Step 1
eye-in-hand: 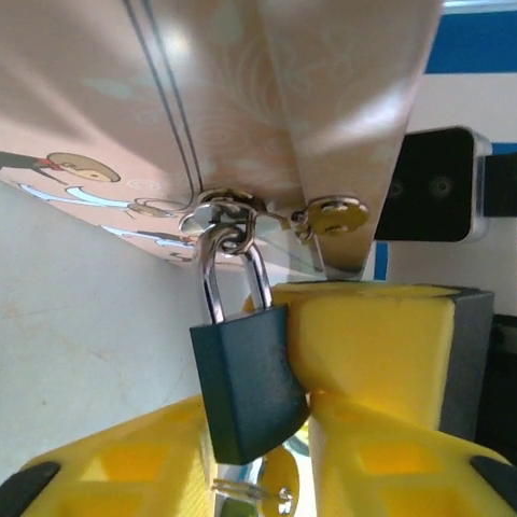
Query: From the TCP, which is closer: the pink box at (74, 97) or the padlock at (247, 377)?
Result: padlock
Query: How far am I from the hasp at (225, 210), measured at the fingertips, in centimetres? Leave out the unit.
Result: 4.6
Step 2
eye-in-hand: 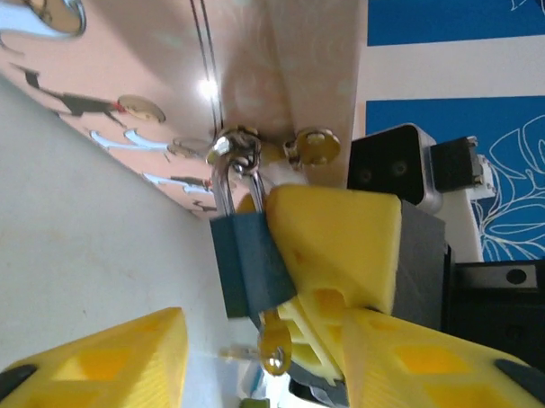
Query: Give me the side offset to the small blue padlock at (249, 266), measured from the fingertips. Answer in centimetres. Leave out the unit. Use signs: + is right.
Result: -0.4
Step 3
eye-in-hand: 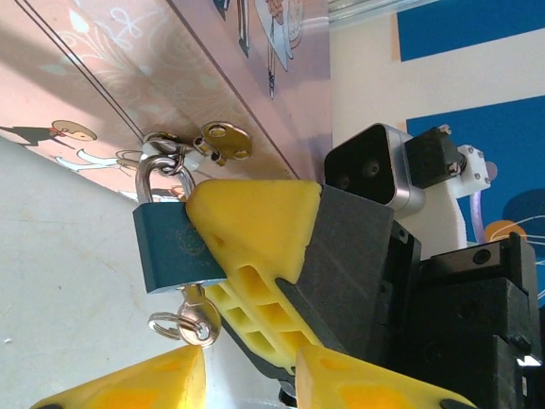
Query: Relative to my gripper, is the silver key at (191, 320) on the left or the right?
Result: left
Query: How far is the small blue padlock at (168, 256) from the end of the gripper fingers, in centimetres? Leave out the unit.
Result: 3.7
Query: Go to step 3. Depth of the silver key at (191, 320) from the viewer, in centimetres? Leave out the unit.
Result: 10.5
